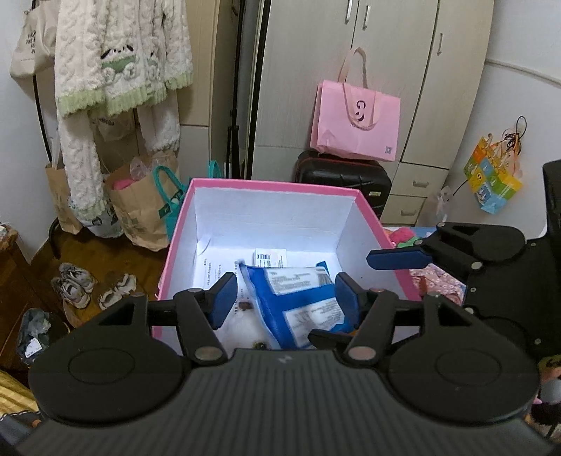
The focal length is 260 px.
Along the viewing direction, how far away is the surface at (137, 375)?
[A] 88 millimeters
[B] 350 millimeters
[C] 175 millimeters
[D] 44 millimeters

D

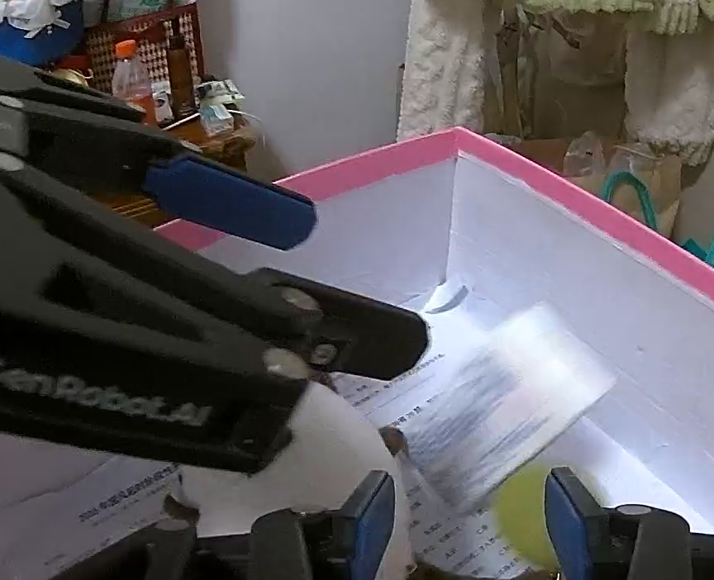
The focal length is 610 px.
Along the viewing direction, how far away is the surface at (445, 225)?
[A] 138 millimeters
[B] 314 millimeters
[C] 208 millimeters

B

